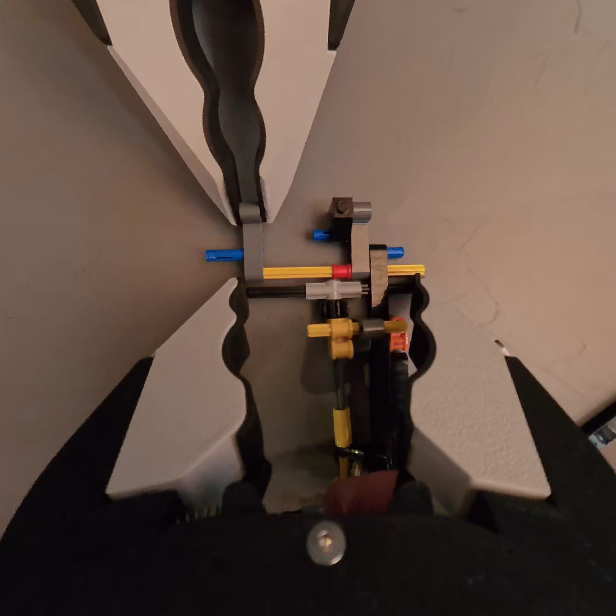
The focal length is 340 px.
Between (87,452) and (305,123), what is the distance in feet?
0.35

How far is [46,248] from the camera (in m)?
0.16

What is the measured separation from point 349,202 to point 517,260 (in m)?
0.08

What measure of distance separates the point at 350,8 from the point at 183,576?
0.423 feet

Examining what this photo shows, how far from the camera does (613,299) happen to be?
14.3 centimetres

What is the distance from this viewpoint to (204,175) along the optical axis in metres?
0.12

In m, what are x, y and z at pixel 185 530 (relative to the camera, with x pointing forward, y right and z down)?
(0.052, -0.018, 0.033)

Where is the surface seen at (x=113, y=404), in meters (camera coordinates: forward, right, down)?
(0.078, -0.043, 0.021)

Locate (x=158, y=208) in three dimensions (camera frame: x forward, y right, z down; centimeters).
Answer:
(15.9, -6.7, -4.6)

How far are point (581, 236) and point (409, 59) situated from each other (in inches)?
4.42

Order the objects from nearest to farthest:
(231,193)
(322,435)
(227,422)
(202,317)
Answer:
(227,422)
(202,317)
(231,193)
(322,435)

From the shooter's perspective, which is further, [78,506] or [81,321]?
[81,321]

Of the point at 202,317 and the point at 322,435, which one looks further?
the point at 322,435

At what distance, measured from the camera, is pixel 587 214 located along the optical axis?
0.473ft

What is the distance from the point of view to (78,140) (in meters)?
0.16

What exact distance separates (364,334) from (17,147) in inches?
7.03

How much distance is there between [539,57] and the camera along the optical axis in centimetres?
14.5

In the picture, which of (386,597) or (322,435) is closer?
(386,597)

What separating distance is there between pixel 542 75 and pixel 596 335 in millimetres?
121

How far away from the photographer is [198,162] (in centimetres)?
12.0

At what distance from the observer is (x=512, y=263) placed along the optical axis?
0.15 m

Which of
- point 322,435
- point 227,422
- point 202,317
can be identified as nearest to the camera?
point 227,422

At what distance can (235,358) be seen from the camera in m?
0.10
